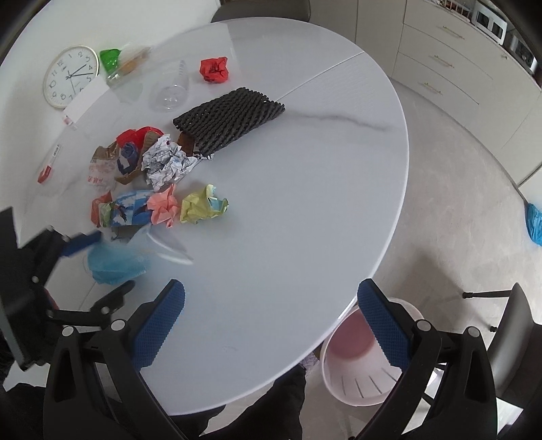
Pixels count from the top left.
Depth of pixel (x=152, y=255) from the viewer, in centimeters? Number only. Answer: 21.3
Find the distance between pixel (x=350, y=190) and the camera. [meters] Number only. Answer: 0.210
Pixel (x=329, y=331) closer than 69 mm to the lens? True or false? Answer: False
